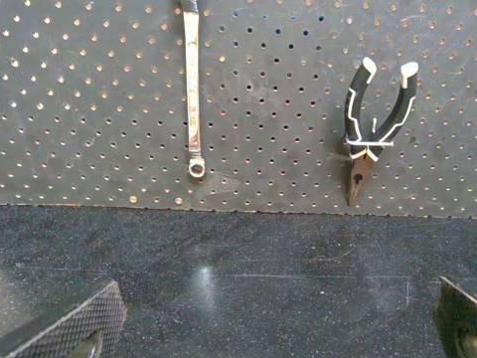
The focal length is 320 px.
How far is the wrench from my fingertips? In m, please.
0.270 m
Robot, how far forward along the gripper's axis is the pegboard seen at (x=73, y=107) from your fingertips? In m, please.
0.241 m
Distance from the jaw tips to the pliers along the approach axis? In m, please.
0.246 m
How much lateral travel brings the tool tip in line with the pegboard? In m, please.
left by 0.217 m
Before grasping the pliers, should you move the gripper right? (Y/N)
Y
